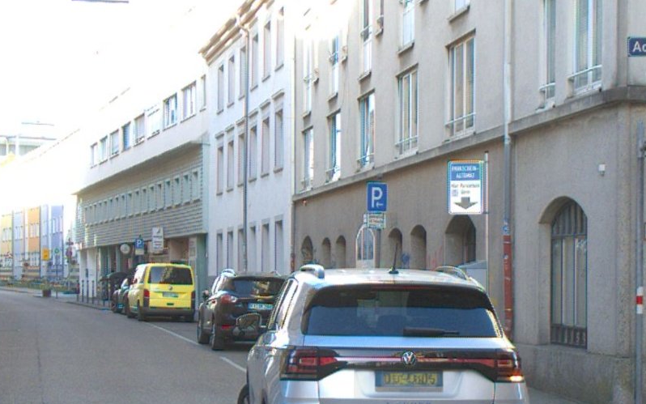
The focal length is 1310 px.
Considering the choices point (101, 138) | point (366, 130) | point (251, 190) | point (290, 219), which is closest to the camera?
point (366, 130)

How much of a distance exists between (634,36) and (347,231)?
1666cm

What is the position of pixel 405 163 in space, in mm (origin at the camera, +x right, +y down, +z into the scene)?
(1546, -682, 24732)

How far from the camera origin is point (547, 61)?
18108 millimetres

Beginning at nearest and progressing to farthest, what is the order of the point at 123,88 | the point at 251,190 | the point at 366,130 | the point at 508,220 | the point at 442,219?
the point at 508,220
the point at 442,219
the point at 366,130
the point at 251,190
the point at 123,88

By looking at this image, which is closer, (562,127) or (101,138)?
(562,127)

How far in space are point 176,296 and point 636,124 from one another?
97.6 ft

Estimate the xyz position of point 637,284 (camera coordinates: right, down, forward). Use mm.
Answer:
(3673, 921, 15313)

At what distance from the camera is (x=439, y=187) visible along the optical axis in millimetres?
22781

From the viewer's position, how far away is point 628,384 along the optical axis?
15229mm

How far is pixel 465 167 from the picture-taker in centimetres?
1945

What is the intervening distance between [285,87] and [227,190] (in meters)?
10.5

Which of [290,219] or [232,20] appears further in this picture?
[232,20]

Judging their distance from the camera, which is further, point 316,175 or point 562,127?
point 316,175

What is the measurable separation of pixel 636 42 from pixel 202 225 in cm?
3862

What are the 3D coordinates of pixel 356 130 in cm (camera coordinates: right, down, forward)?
(74, -151, 2926)

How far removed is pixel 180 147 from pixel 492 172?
3495 cm

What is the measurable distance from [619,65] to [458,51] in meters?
6.82

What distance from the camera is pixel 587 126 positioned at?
1653cm

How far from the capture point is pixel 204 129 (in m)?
53.0

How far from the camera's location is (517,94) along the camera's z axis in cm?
1902

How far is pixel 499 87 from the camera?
65.0 ft

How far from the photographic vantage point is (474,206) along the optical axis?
1942cm
